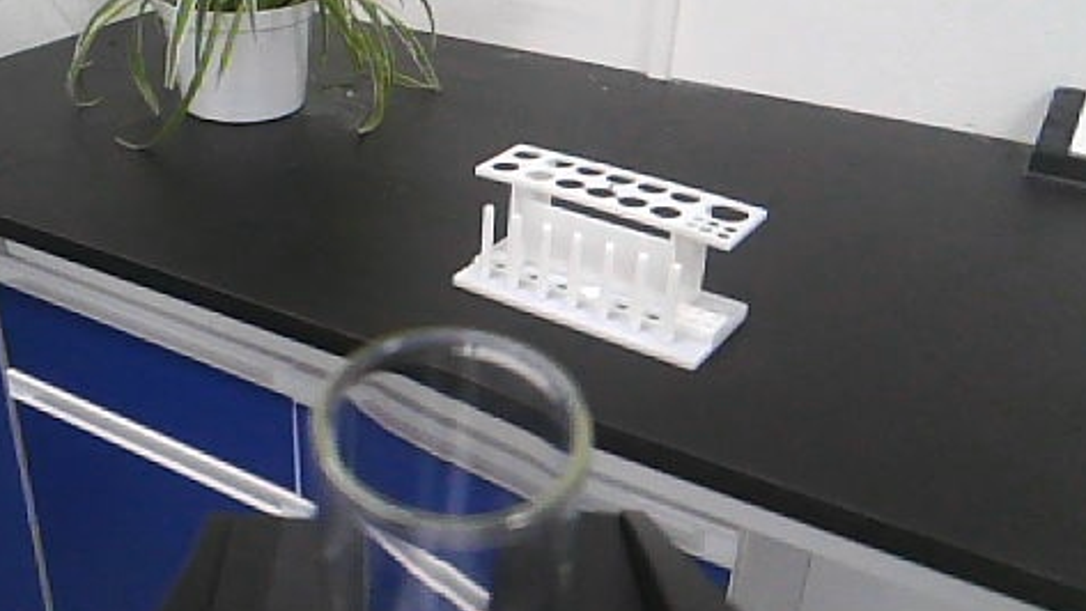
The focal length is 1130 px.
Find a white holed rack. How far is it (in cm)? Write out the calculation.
Location: (600, 253)
Edge pixels: (585, 331), (630, 172)
Size in the image = √((630 - 585)² + (331 - 172)²) = 165 px
Physical size ≈ 13.2 cm
Distance = focal length · physical size / size in the image = 1130 · 13.2 / 165 = 90.4 cm
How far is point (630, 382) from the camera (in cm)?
81.1
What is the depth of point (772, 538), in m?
0.782
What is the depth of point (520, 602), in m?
0.087
